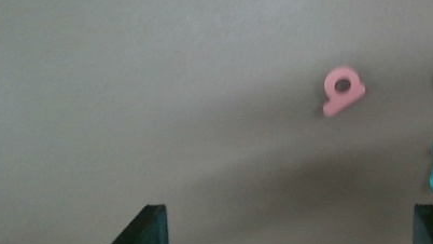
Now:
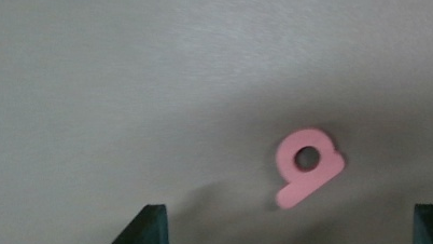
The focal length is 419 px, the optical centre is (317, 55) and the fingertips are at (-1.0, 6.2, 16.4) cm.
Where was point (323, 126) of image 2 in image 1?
[353, 66]
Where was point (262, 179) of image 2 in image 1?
[313, 98]
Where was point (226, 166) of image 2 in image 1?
[291, 89]
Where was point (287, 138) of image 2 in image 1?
[331, 72]
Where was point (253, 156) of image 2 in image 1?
[309, 83]
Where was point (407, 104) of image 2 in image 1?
[405, 55]
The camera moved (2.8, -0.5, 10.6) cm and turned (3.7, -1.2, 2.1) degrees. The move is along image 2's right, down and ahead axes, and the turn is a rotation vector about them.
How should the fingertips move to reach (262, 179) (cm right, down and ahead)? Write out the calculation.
Match in image 1: (313, 98)
Lens distortion: small
Without the rotation = (313, 98) rotated by (-3.7, 1.2, -2.1) degrees = (324, 126)
Disparity in x = 324 − 262 = 62 px
Pixels from centre = 324 − 317 = 7 px
Depth = (focal length × move right − pixels from centre × move ahead) ÷ disparity = (419 × 2.8 − 7 × 10.6) ÷ 62 = (1173.2 − 74.2) ÷ 62 = 1099 ÷ 62 = 17.7 cm
Right of the camera = (x − centre x) × depth ÷ focal length = (262 − 317) × 17.7 ÷ 419 = -2.3 cm
Down from the camera = (y − centre y) × depth ÷ focal length = (179 − 55) × 17.7 ÷ 419 = 5.2 cm
Offset = (right, down, depth) − fingertips = (-2.3, 5.2, 17.7) − (-1.0, 6.2, 16.4) = (-1.3, -1.0, 1.3) cm
Between the fingers? maybe
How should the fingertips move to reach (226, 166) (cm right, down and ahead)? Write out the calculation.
Match in image 1: (291, 89)
Lens distortion: small
Without the rotation = (291, 89) rotated by (-3.7, 1.2, -2.1) degrees = (301, 117)
Disparity in x = 301 − 226 = 75 px
Pixels from centre = 301 − 317 = -16 px
Depth = (focal length × move right − pixels from centre × move ahead) ÷ disparity = (419 × 2.8 − (-16) × 10.6) ÷ 75 = (1173.2 − (-169.6)) ÷ 75 = 1342.8 ÷ 75 = 17.9 cm
Right of the camera = (x − centre x) × depth ÷ focal length = (226 − 317) × 17.9 ÷ 419 = -3.9 cm
Down from the camera = (y − centre y) × depth ÷ focal length = (166 − 55) × 17.9 ÷ 419 = 4.7 cm
Offset = (right, down, depth) − fingertips = (-3.9, 4.7, 17.9) − (-1.0, 6.2, 16.4) = (-2.9, -1.5, 1.5) cm
Between the fingers? no
